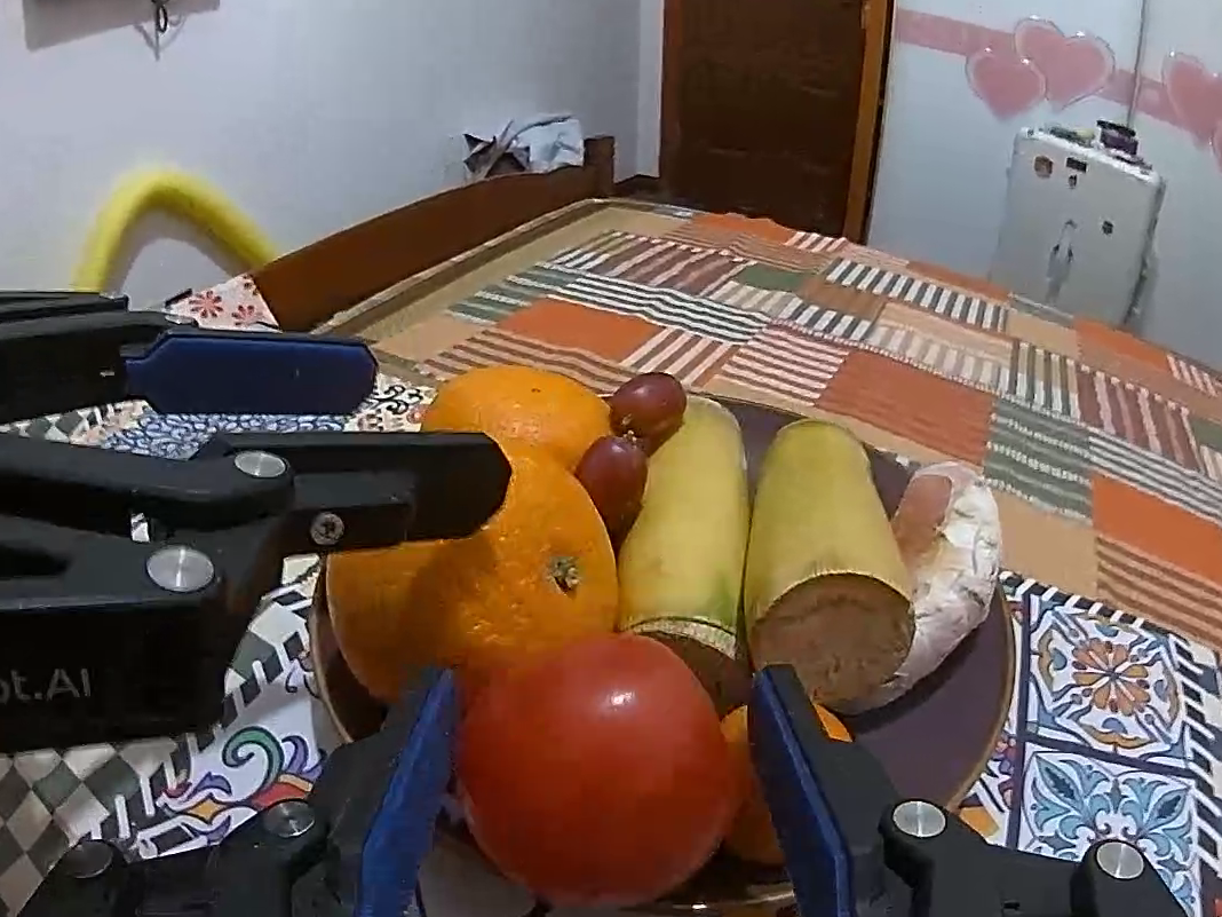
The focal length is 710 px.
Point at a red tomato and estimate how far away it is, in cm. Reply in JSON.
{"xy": [602, 783], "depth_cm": 9.7}
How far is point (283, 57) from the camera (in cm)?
116.8
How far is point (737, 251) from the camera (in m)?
1.069
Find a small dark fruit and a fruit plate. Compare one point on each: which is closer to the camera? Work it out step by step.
Small dark fruit: at (615, 468), depth ≈ 17.8 cm
Fruit plate: at (933, 736), depth ≈ 15.2 cm
Depths: 15.2 < 17.8
Closer: fruit plate
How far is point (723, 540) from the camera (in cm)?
17.5
